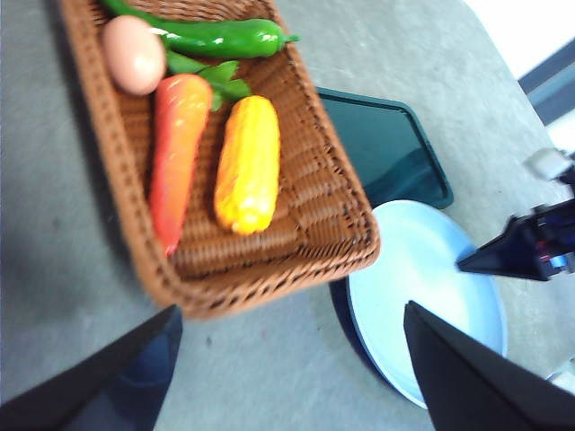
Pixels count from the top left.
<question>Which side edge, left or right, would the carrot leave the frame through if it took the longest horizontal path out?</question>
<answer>Right.</answer>
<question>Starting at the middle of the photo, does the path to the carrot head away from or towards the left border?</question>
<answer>Towards.</answer>
